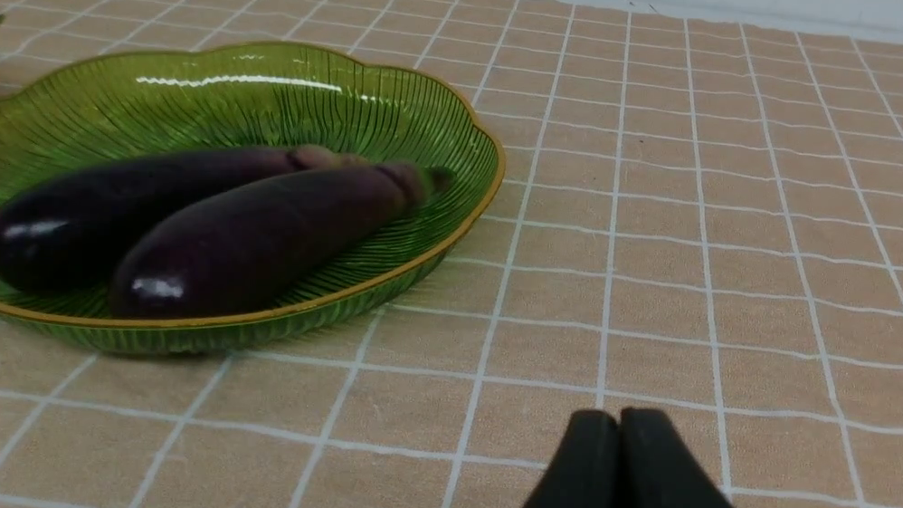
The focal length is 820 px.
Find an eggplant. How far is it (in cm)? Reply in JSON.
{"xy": [218, 259], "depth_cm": 28.7}
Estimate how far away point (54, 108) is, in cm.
38.3
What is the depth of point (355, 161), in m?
0.386
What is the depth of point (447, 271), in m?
0.357
